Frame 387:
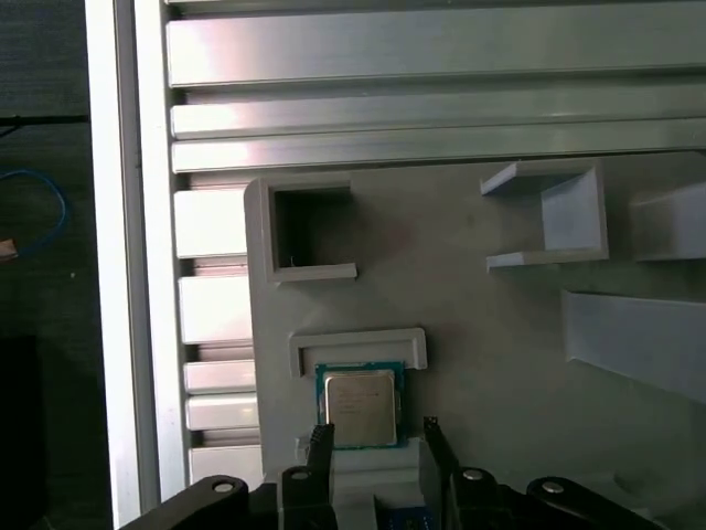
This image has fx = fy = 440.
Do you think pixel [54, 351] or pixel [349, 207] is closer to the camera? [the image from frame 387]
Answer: pixel [349, 207]
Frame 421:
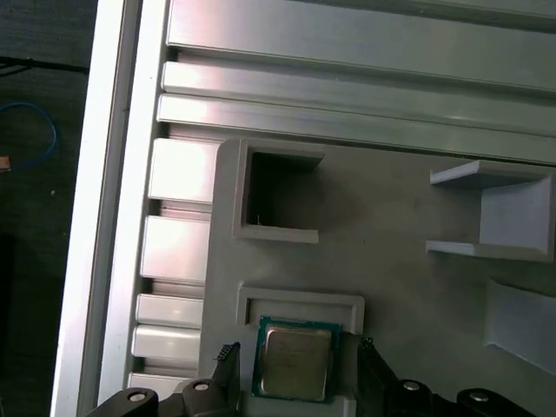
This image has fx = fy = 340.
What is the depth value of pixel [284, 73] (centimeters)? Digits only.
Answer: 18.0
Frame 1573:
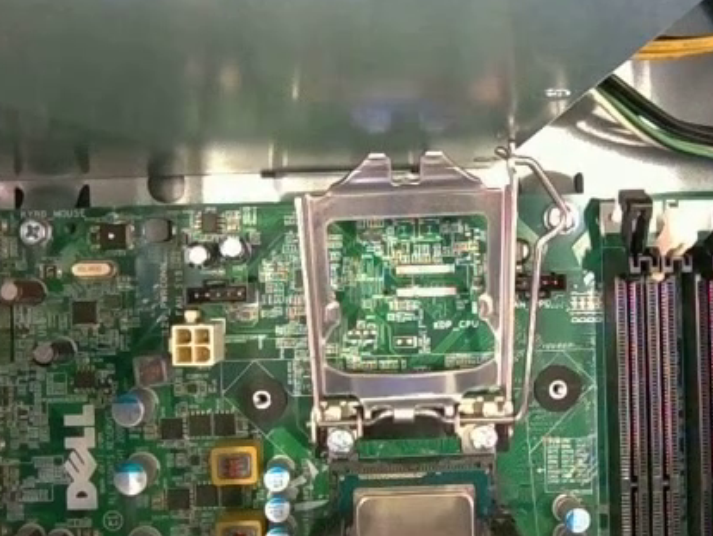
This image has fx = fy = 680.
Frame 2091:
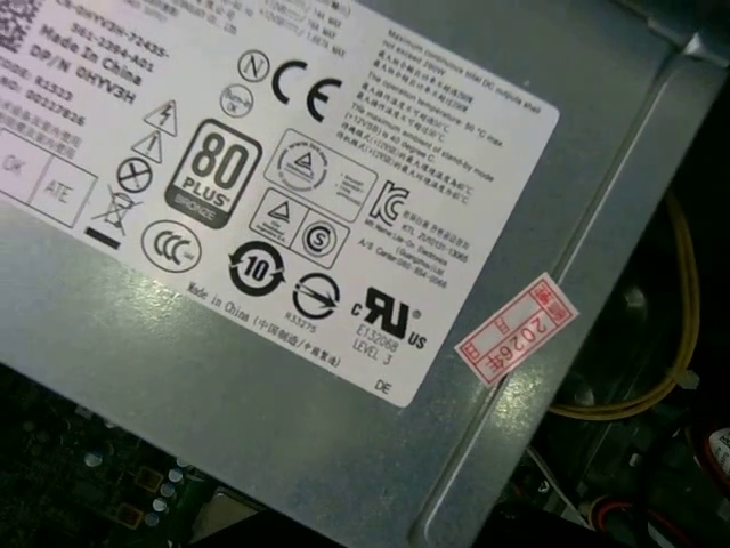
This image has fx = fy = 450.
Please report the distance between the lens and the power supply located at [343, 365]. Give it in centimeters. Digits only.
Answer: 5.7
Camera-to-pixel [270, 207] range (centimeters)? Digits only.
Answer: 5.7
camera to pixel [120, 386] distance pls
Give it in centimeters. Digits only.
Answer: 5.7
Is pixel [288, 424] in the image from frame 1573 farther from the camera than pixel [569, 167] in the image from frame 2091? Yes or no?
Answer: yes
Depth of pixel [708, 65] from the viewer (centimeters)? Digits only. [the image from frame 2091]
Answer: 5.6
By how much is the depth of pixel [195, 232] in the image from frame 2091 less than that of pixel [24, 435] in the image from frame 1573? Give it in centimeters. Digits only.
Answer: 11.7
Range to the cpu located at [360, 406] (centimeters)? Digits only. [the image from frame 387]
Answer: 18.2
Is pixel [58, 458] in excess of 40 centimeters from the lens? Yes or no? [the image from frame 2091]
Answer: no
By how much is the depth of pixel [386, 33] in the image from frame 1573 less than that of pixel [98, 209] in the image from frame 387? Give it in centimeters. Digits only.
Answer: 12.1
